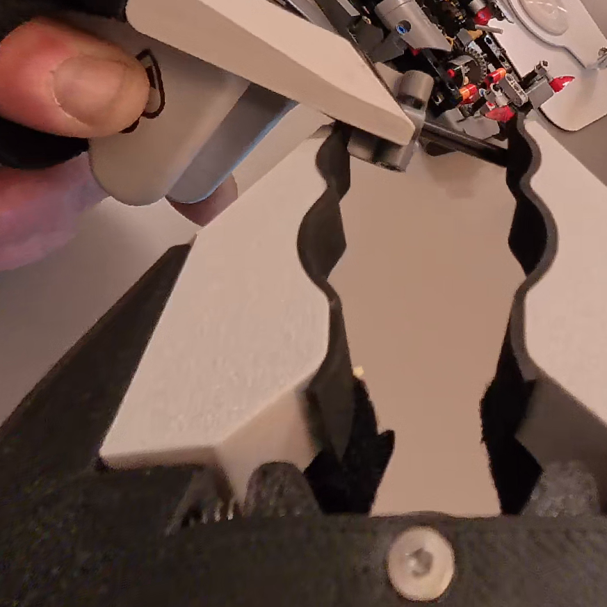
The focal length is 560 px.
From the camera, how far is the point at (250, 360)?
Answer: 7.9 cm.
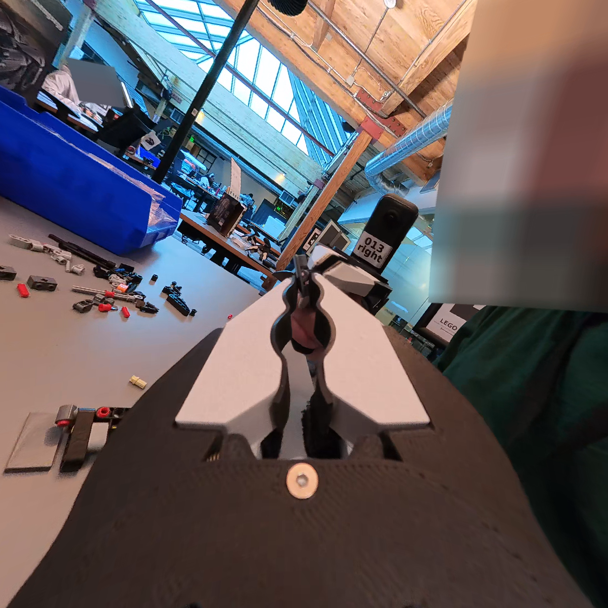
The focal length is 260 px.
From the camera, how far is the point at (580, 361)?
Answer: 21.0 cm.
